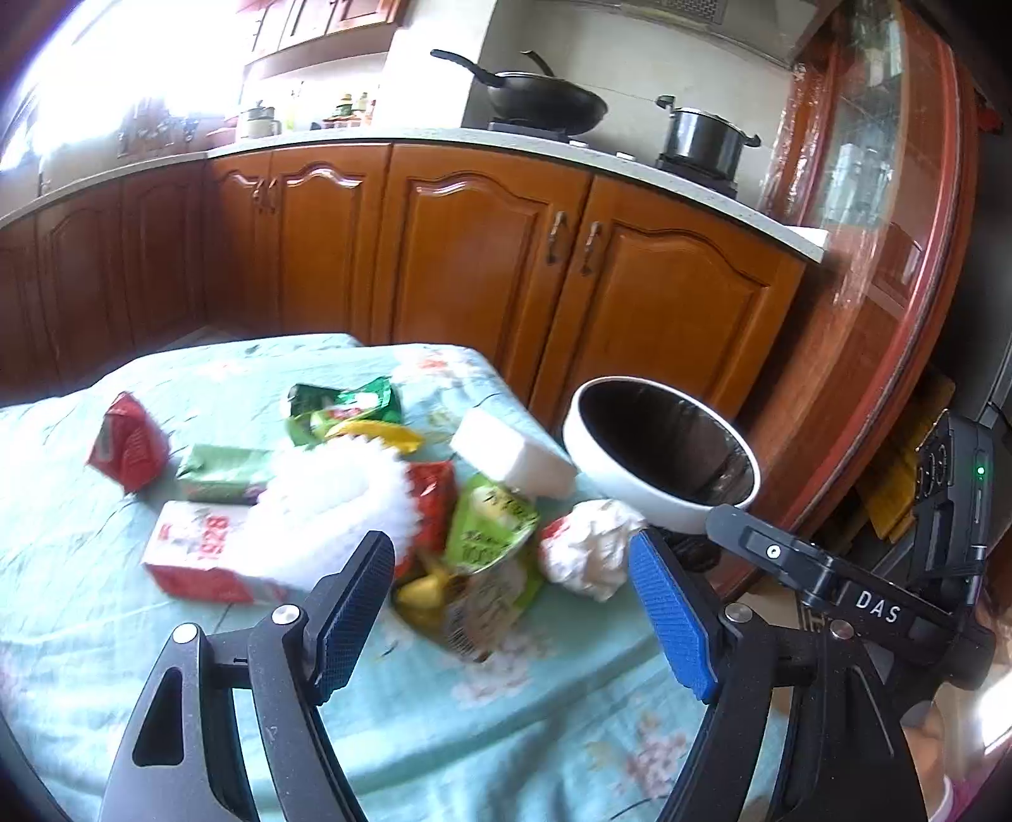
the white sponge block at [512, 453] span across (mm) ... 30
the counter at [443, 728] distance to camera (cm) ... 13.3
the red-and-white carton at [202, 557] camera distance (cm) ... 14.4
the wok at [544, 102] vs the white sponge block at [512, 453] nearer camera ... white sponge block
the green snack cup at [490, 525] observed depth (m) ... 0.203
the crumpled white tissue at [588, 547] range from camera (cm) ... 18.8
